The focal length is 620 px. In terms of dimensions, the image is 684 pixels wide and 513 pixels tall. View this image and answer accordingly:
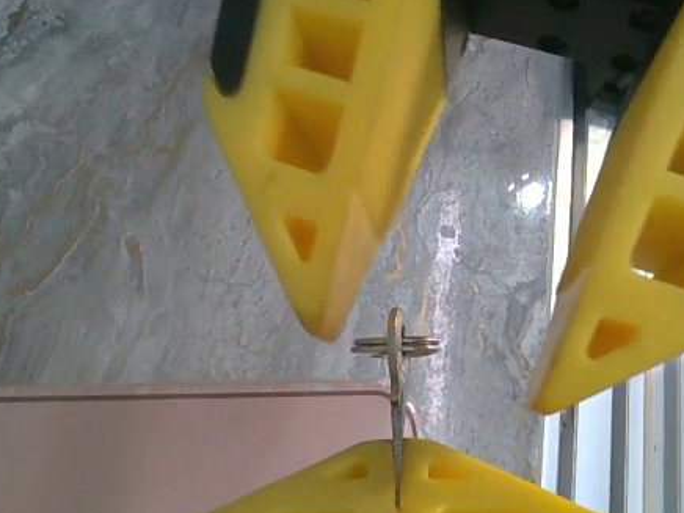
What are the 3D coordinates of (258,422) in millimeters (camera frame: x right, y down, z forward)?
(-24, 48, 182)

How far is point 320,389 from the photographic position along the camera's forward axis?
18.8cm

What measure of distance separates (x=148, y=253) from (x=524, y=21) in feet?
0.644

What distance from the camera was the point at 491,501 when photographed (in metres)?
0.070

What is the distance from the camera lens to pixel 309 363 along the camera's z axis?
10.83 inches

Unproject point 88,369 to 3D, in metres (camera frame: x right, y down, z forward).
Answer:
(-0.102, 0.045, 0.256)

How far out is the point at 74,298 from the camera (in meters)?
0.260

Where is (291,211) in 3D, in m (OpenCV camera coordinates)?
(-0.007, -0.006, 0.084)

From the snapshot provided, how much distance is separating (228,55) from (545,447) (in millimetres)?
263

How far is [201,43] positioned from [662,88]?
0.263 meters

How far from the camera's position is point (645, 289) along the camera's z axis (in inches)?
2.84

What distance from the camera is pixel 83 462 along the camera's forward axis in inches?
6.72

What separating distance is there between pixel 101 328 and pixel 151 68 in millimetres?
121

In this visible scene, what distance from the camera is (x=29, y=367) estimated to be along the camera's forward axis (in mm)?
251

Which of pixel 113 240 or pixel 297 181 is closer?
pixel 297 181

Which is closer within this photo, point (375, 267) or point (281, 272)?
point (281, 272)

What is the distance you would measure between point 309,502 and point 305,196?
38mm

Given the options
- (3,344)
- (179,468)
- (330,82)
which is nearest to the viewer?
(330,82)

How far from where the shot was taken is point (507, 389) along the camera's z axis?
0.292 meters

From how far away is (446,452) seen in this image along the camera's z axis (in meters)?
0.084

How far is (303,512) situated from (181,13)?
0.280m

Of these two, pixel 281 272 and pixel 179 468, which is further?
pixel 179 468

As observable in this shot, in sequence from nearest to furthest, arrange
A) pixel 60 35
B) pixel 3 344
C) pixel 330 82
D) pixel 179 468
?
pixel 330 82 < pixel 179 468 < pixel 3 344 < pixel 60 35
